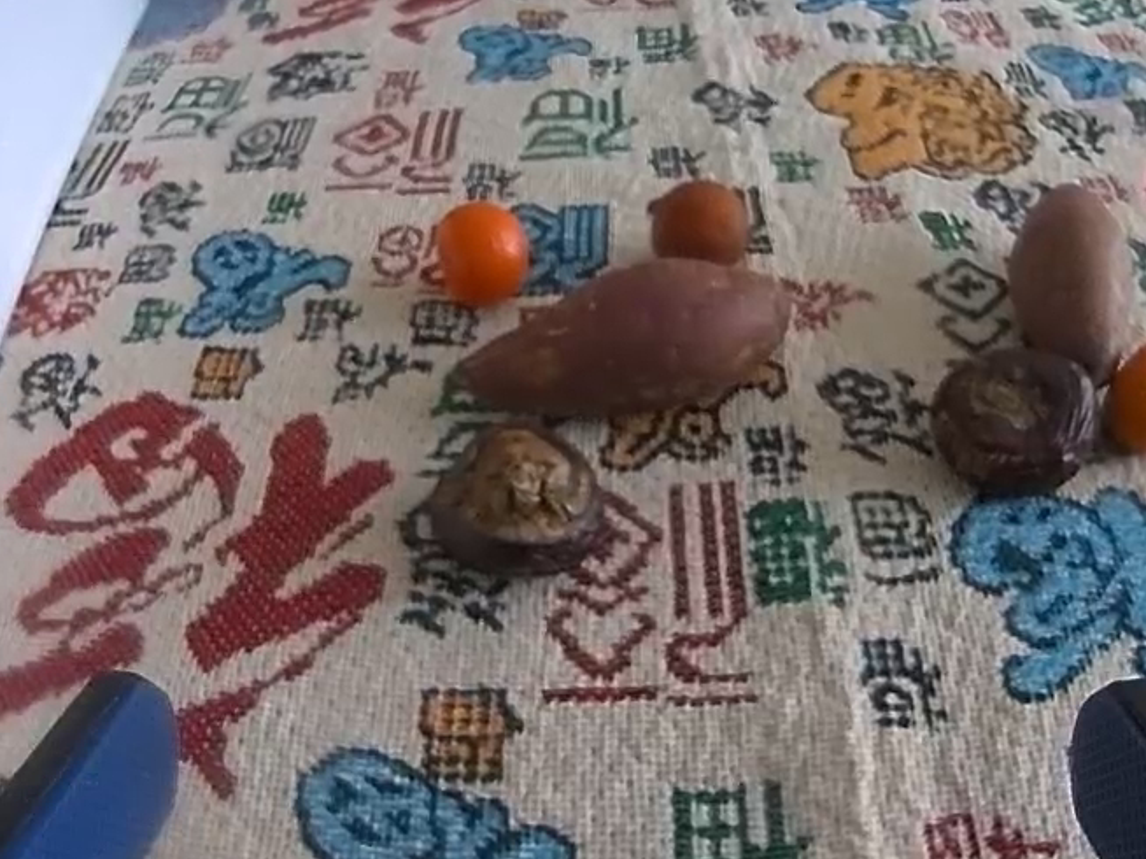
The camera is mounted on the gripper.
What does the sweet potato at pixel (654, 333) measure lengthwise in centimeters? Leave out the unit.
8.8

Determine the physical width of the sweet potato at pixel (654, 333). Give it in centimeters. Leave out the unit.
3.8

Depth reading at the sweet potato at pixel (654, 333) in centimeters? Leave out the unit.
28.3

Please estimate how far the sweet potato at pixel (654, 333) lies from the wrinkled dark fruit at pixel (1015, 412). Give it in centimeters. Leave out the unit.
9.7

